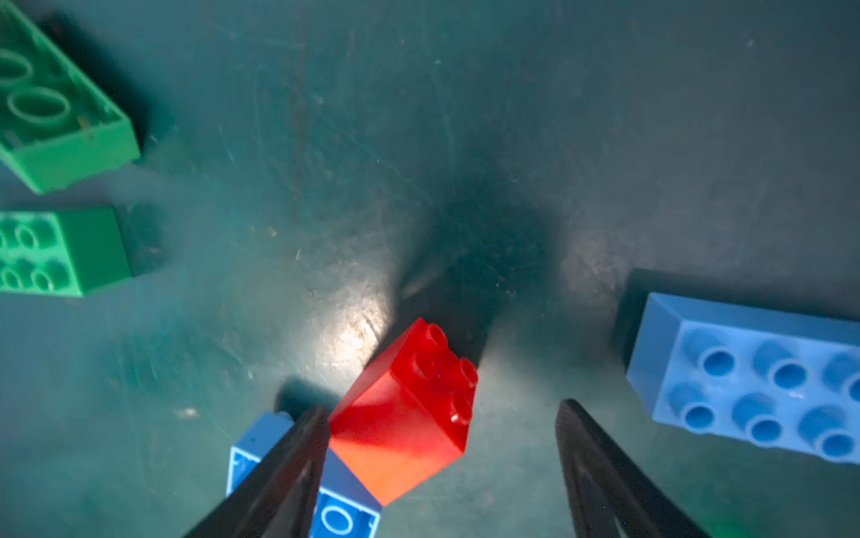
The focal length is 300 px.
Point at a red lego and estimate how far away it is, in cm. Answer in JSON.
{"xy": [398, 423], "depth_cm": 9.1}
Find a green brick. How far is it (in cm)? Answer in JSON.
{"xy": [79, 150], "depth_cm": 10.3}
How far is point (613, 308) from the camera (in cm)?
10.6
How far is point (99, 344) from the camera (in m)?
0.154
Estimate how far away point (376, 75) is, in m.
0.100
